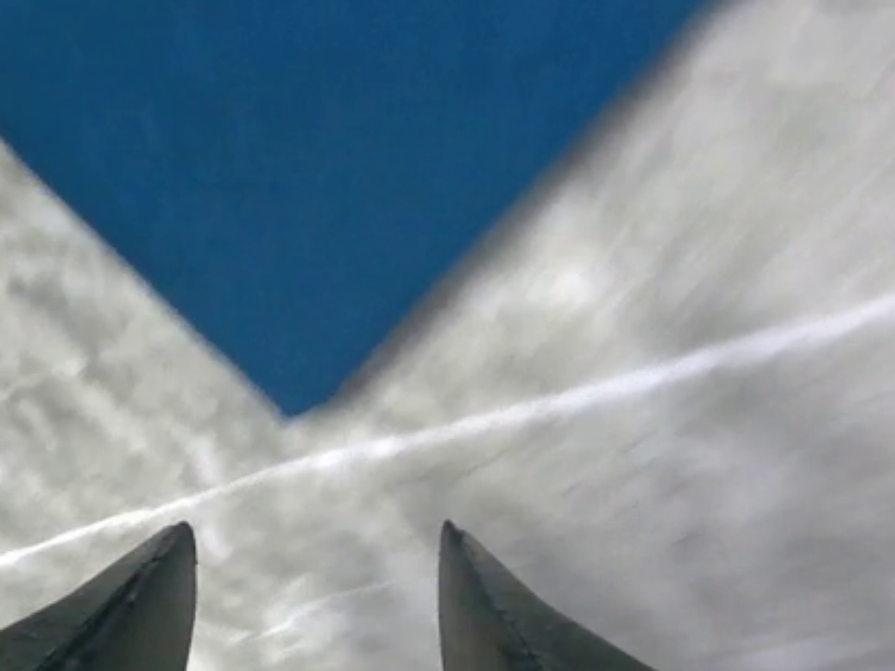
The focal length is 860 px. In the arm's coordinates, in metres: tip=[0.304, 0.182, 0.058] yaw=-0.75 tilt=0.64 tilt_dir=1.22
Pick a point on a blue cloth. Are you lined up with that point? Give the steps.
Blue cloth: at (290, 116)
Going straight down, the gripper lands at: (385, 462)
Gap right in the image ~ -0.020 m
Gap up in the image ~ 0.074 m
Image right, in the arm's axes = (cos(yaw), sin(yaw)) = (cos(-0.75), sin(-0.75)) = (0.732, -0.682)
Image up, in the arm's axes = (-sin(yaw), cos(yaw)) = (0.682, 0.732)
Move = gap right * image right + gap up * image up = -0.020 * (0.732, -0.682) + 0.074 * (0.682, 0.732) = (0.036, 0.068) m
Target = tip + move = (0.304, 0.182) + (0.036, 0.068) = (0.340, 0.250) m
Distance to move = sqrt(0.036**2 + 0.068**2) = 0.077 m
Lined up (within 0.02 m)? 0.077 >= 0.02, so no
